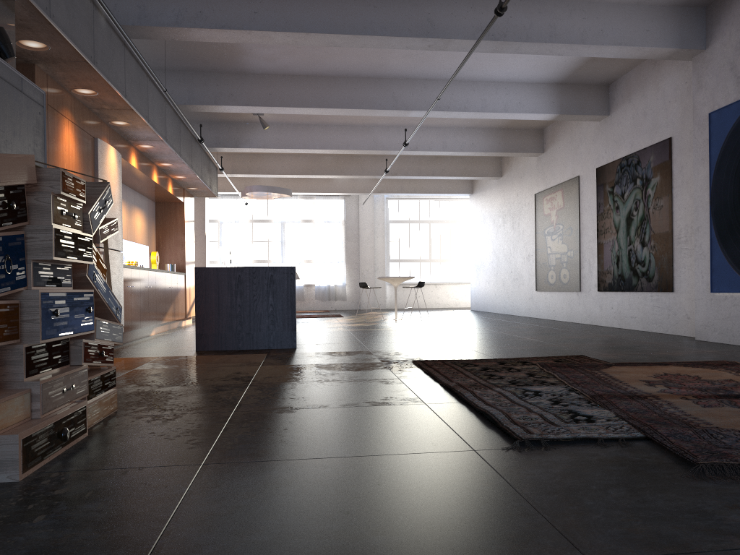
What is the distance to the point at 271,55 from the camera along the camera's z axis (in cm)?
894

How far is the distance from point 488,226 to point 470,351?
36.4 ft

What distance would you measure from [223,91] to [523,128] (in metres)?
6.42

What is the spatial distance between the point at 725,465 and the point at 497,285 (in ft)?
47.6

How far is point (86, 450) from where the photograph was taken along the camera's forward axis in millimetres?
2771

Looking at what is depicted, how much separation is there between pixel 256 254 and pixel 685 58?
1552 centimetres

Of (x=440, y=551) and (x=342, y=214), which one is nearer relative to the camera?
(x=440, y=551)

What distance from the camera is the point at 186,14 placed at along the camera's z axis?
6.76m

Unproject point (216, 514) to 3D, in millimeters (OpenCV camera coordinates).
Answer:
(-553, 681, 1958)

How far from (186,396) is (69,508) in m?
2.16

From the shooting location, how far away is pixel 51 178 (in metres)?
2.84

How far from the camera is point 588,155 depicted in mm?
11282

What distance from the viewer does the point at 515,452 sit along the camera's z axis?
8.64ft

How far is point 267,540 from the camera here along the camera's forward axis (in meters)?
1.74

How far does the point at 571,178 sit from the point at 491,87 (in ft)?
9.00

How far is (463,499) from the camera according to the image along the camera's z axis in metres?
2.06

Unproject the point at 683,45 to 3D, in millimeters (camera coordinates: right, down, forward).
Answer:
(3376, -2901, 7560)

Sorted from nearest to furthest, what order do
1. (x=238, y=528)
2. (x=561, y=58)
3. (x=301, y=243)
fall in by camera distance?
(x=238, y=528), (x=561, y=58), (x=301, y=243)

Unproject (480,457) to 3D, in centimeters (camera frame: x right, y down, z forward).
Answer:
(34, 67, 258)

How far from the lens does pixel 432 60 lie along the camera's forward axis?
9231mm

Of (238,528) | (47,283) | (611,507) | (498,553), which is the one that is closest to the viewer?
(498,553)

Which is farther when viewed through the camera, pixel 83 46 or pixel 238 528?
pixel 83 46

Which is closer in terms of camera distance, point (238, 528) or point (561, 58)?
point (238, 528)
